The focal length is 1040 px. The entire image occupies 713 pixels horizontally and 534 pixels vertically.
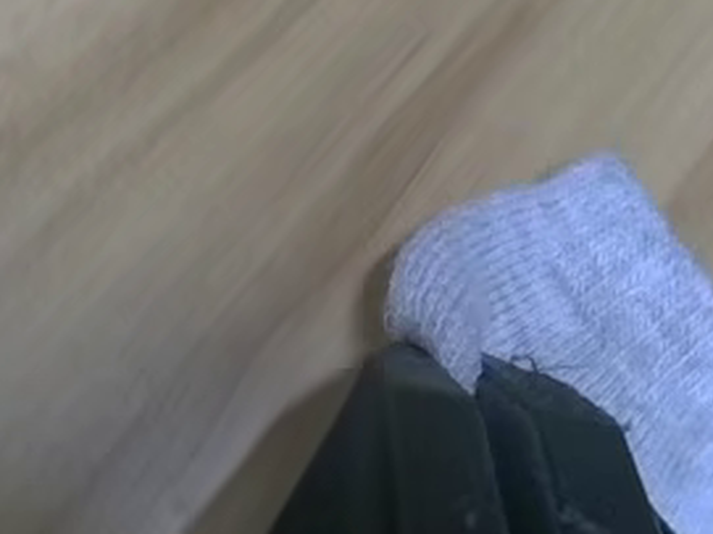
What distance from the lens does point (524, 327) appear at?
0.102 metres

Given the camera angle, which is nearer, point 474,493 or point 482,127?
point 474,493

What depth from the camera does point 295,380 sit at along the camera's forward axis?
10.4 cm

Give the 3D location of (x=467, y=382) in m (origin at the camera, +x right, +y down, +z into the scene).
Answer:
(0.010, 0.010, 0.093)

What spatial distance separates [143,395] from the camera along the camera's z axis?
0.098 metres

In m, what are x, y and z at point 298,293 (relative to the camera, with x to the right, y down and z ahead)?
(-0.006, 0.003, 0.109)

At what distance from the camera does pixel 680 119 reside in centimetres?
13.8

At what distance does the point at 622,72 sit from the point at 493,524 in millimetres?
88

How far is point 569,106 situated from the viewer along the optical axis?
0.134m

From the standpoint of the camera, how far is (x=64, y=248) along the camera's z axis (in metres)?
0.103

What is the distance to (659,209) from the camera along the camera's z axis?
5.13 inches

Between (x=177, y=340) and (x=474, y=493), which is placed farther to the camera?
(x=177, y=340)

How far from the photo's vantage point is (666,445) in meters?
0.104

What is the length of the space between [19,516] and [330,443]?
0.030m

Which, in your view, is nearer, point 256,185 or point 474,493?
point 474,493

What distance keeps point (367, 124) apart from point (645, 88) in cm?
4.1

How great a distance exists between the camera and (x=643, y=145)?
0.134 meters

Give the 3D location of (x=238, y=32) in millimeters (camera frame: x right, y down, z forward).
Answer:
(-14, -27, 123)

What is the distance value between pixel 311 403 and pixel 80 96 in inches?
1.62

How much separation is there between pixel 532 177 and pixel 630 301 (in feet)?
0.085
